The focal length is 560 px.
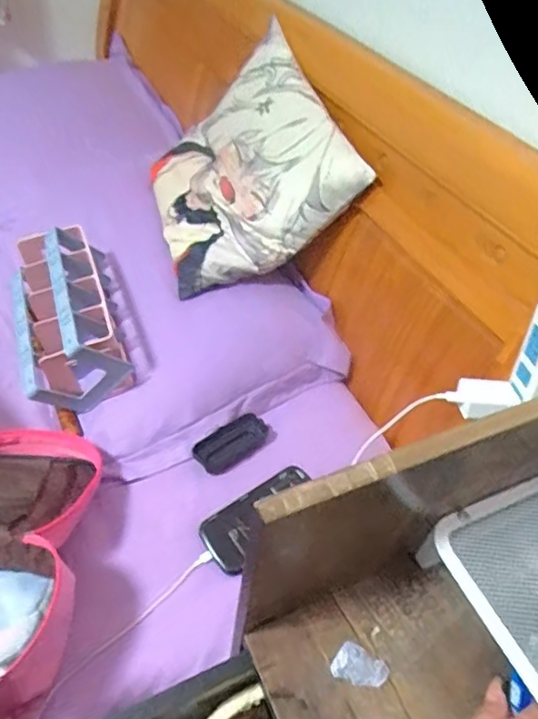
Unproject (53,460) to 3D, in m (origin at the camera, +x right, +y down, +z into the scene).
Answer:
(-0.305, 0.142, 0.794)

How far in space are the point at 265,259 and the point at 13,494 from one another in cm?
49.5

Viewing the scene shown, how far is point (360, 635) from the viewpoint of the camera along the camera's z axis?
18.22 inches

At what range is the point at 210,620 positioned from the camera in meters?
0.695

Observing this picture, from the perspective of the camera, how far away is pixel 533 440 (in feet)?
1.402

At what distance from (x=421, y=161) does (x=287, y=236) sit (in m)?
0.220

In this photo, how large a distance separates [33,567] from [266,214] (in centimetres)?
57.7

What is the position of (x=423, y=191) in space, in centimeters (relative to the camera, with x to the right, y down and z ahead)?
(20.2, -22.0, 73.7)

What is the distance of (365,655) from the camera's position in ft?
1.475

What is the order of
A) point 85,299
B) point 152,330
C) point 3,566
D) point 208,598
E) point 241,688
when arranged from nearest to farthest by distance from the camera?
point 241,688 → point 3,566 → point 208,598 → point 85,299 → point 152,330

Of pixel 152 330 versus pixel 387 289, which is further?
pixel 152 330

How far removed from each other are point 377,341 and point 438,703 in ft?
1.706

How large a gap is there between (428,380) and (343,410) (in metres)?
0.196

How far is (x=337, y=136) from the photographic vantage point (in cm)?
76.7

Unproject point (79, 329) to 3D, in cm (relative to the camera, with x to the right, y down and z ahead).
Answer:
(-26.0, -4.1, 77.3)

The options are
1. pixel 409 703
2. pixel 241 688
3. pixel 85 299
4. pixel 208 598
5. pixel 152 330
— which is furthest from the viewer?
pixel 152 330

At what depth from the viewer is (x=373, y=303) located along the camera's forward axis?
85.0 cm

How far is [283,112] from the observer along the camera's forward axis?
2.684ft

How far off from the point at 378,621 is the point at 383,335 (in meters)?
0.460

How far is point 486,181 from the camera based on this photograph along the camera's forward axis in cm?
71.3

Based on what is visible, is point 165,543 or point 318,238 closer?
point 165,543

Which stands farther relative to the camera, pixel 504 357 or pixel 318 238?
pixel 318 238

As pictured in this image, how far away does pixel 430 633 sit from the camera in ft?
1.553
